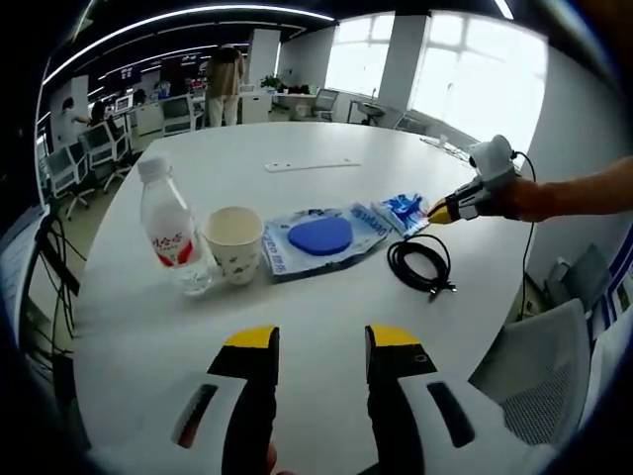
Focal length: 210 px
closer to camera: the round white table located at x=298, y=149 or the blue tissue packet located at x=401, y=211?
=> The blue tissue packet.
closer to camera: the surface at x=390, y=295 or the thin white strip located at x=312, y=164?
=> The surface at x=390, y=295.
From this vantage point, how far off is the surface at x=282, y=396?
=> 15.5 centimeters.
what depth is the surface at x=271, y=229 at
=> 31.1 centimeters.
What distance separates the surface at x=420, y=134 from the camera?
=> 225.6 centimeters.
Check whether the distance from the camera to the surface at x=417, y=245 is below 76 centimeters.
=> Yes.
